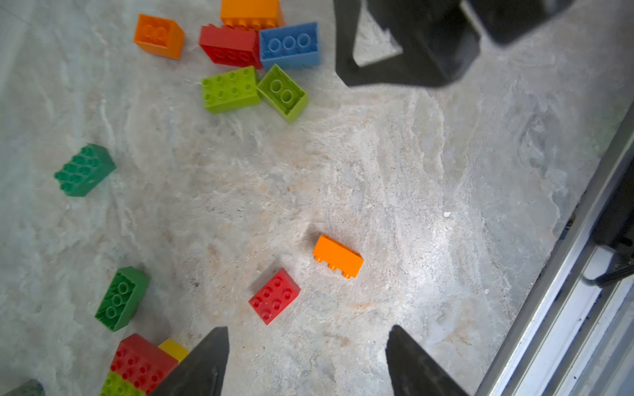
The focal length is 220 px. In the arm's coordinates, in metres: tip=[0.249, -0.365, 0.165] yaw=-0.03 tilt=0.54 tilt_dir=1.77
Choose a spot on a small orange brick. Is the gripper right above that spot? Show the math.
Small orange brick: at (337, 255)
Going straight down, the gripper lands at: (327, 263)
Error right in the image ≈ 0.012 m
Error up in the image ≈ 0.011 m
Image right, in the arm's axes = (cos(yaw), sin(yaw)) = (cos(-0.03), sin(-0.03)) = (1.000, -0.030)
Image up, in the arm's axes = (-sin(yaw), cos(yaw)) = (0.030, 1.000)
Move = error right × image right + error up × image up = 0.012 × (1.000, -0.030) + 0.011 × (0.030, 1.000) = (0.012, 0.011) m
Target = tip + move = (0.249, -0.365) + (0.012, 0.011) = (0.261, -0.354) m
Length of the move = √(0.012² + 0.011²) = 0.016 m
Lined up (within 0.02 m)? 0.016 < 0.02, so yes
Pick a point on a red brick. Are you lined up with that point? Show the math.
Red brick: at (274, 295)
Going straight down, the gripper lands at: (327, 263)
Error right in the image ≈ -0.056 m
Error up in the image ≈ -0.030 m
Image right, in the arm's axes = (cos(yaw), sin(yaw)) = (cos(-0.03), sin(-0.03)) = (1.000, -0.030)
Image up, in the arm's axes = (-sin(yaw), cos(yaw)) = (0.030, 1.000)
Move = error right × image right + error up × image up = -0.056 × (1.000, -0.030) + (-0.030) × (0.030, 1.000) = (-0.057, -0.028) m
Target = tip + move = (0.249, -0.365) + (-0.057, -0.028) = (0.192, -0.393) m
Length of the move = √((-0.057)² + (-0.028)²) = 0.064 m
Lined up (within 0.02 m)? 0.064 ≥ 0.02, so no
